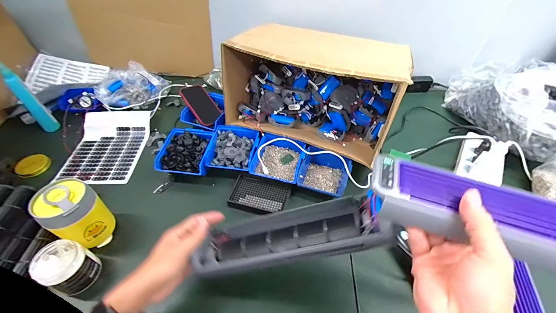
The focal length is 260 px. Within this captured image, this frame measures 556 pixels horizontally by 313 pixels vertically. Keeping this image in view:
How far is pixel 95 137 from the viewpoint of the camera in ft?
2.495

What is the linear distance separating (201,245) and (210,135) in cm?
33.9

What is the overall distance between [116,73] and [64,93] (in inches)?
7.42

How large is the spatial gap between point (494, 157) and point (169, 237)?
2.521 feet

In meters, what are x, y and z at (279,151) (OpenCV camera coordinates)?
(0.003, -0.013, 0.689)

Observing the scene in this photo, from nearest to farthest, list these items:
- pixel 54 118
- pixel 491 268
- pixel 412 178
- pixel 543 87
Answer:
pixel 491 268
pixel 412 178
pixel 543 87
pixel 54 118

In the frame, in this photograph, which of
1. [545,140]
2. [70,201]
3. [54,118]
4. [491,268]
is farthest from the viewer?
[54,118]

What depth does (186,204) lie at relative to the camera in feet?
2.214

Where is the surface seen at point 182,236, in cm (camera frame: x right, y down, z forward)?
(-15.8, 13.2, 42.1)

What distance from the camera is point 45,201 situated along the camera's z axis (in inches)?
17.64

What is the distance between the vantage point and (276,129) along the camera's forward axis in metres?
0.690

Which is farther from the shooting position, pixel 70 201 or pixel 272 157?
pixel 272 157

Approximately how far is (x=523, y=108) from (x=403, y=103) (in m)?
0.304

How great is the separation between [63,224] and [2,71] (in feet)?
1.677

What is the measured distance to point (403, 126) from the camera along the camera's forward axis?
2.659 ft

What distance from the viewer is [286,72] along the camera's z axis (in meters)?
0.773

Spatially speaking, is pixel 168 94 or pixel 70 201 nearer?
pixel 70 201

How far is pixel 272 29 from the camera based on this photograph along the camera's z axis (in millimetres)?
639

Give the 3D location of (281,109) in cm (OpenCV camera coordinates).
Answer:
(1.2, -13.7, 74.8)

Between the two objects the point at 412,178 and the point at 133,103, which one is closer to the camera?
the point at 412,178

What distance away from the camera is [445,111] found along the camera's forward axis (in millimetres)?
878

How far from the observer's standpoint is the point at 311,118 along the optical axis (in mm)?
766

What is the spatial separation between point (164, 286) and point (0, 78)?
0.771 meters
